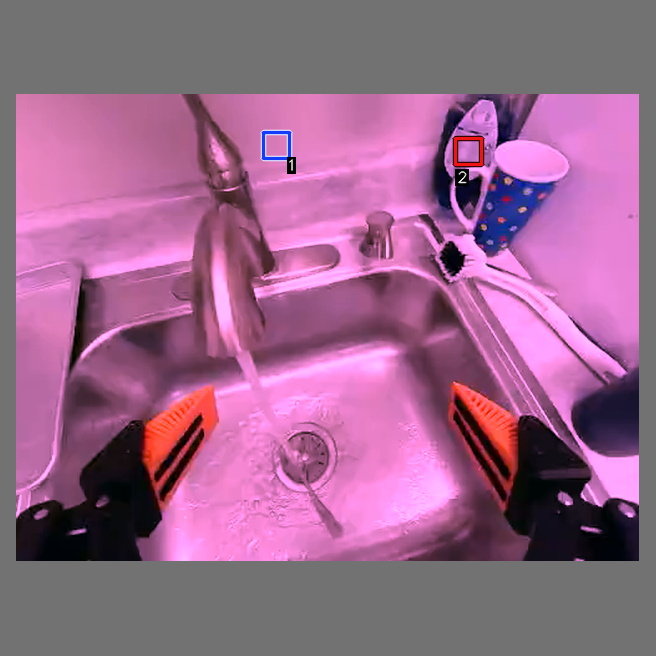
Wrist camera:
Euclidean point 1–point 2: 27 cm.
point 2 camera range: 41 cm.
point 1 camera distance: 42 cm.
